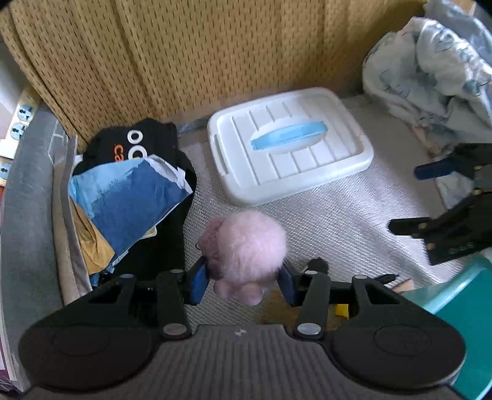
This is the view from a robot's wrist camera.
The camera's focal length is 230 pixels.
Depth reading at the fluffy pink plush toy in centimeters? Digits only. 12.6
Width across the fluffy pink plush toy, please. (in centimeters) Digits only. 5.2
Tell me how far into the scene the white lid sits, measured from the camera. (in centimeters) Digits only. 34.6
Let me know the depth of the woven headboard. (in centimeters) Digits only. 26.9
